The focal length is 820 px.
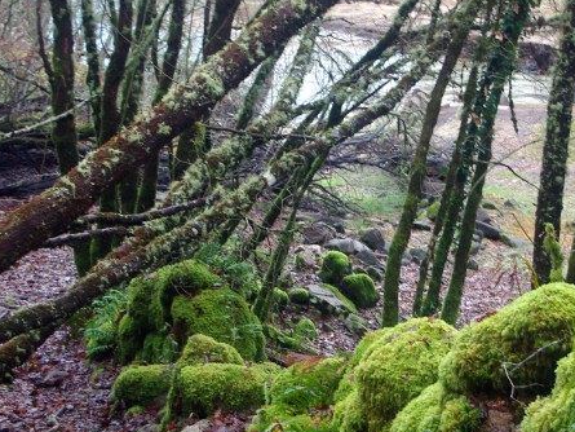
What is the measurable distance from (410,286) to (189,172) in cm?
817

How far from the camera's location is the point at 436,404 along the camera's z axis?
4012 millimetres

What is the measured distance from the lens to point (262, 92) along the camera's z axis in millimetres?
11448

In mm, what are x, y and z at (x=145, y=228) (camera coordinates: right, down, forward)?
(-1406, 121, 8356)

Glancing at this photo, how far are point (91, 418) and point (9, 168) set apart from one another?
38.4 feet

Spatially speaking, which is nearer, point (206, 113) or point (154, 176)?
point (206, 113)

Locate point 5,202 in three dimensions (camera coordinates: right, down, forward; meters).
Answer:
(-5.89, -0.29, 17.81)

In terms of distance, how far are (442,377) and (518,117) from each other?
23.4 metres

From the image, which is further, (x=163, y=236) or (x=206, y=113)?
(x=163, y=236)

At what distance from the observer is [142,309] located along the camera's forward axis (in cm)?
979

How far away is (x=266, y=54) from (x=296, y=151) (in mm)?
2812

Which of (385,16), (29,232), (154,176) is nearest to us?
(29,232)

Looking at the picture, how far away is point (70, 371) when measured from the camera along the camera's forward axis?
9779 millimetres

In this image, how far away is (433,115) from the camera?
8.42 meters

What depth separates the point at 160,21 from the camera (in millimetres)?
9826

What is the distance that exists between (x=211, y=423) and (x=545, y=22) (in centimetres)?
494

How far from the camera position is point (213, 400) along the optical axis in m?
7.30

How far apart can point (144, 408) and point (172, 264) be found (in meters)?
1.98

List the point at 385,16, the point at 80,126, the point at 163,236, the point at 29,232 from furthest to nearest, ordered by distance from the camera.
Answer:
the point at 80,126 → the point at 385,16 → the point at 163,236 → the point at 29,232

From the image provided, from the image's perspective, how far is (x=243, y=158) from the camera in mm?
9737

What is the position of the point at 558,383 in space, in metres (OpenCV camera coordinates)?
(1.05, 0.64, 3.10)

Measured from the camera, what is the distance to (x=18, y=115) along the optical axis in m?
17.9

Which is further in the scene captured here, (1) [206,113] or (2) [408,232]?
(2) [408,232]
